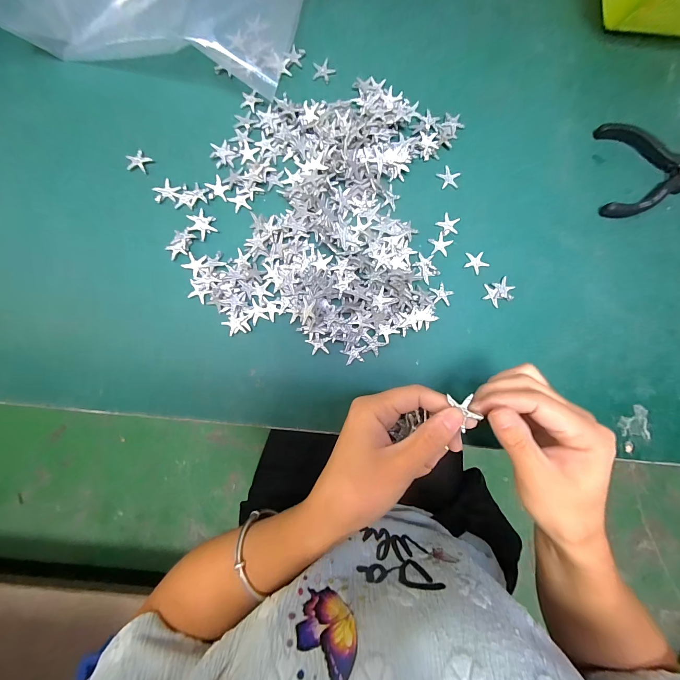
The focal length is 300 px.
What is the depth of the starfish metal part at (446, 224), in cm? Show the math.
Edge pixels: (440, 221), (455, 235)
True span ~ 2.0 cm
Apparent span = sqrt((455 - 440)**2 + (235 - 221)**2) = 21 px
Depth = focal length * true span / apparent span = 300 * 2.0 / 21 = 28.6 cm
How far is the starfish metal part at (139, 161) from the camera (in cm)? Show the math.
Edge pixels: (127, 159), (152, 159)
True span ~ 2.4 cm
Apparent span = 152 - 127 = 25 px
Depth = focal length * true span / apparent span = 300 * 2.4 / 25 = 28.8 cm
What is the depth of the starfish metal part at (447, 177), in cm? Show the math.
Edge pixels: (436, 174), (460, 174)
True span ~ 2.5 cm
Apparent span = 460 - 436 = 24 px
Depth = focal length * true span / apparent span = 300 * 2.5 / 24 = 31.2 cm
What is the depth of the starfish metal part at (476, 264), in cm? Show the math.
Edge pixels: (464, 264), (489, 264)
True span ~ 2.5 cm
Apparent span = 489 - 464 = 25 px
Depth = focal length * true span / apparent span = 300 * 2.5 / 25 = 30.0 cm
